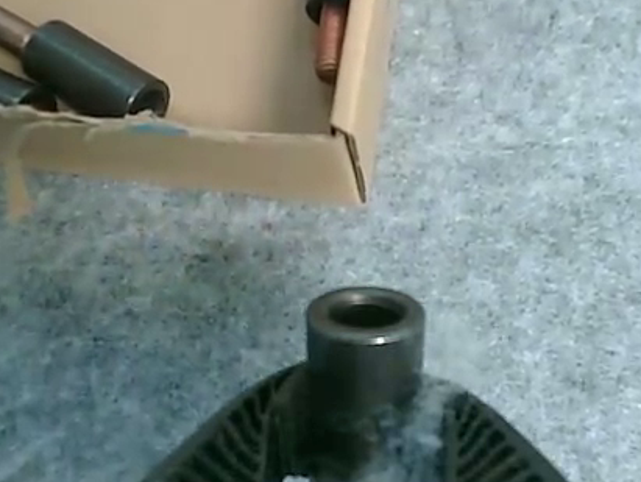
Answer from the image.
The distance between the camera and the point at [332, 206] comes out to 0.19 m.
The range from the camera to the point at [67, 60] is 0.19 m.
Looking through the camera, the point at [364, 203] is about 0.19 m away.
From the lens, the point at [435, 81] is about 0.20 m away.
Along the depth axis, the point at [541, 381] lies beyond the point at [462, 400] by 0.06 m.
